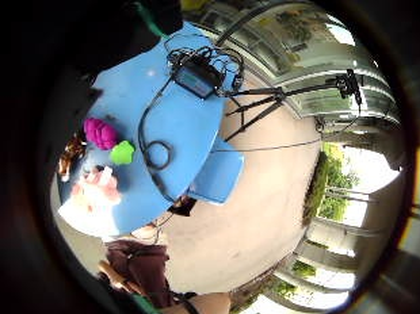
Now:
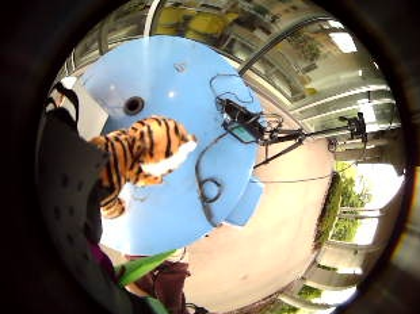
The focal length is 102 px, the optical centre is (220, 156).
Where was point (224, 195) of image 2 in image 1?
[176, 161]
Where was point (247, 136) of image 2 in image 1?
[201, 85]
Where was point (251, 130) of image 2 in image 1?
[205, 78]
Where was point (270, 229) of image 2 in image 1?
[255, 205]
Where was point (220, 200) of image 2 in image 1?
[172, 167]
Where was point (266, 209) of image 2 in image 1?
[250, 184]
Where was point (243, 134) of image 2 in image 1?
[195, 84]
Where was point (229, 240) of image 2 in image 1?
[214, 218]
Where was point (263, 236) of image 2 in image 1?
[249, 212]
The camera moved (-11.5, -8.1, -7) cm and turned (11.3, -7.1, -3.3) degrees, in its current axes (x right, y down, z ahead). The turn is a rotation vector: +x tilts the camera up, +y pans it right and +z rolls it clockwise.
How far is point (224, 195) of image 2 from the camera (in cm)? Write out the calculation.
Same point in image 1: (176, 161)
Lens distortion: small
With the camera's turn undone = (176, 161) rotated by (-11.3, 7.1, 3.3) degrees = (189, 179)
Shift in x = 189 − 224 = -35 px
Pixels from centre = 189 − 220 = -31 px
Depth = (focal length × move right − pixels from centre × move ahead) ÷ shift = (102 × (-11.5) − (-31) × (-7)) ÷ (-35) = (-1173 − 217) ÷ (-35) = -1390 ÷ (-35) = 39.7 cm
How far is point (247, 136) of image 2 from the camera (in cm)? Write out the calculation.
Same point in image 1: (201, 85)
Lens distortion: too large to triangulate
Estimated depth ≈ 38.6 cm
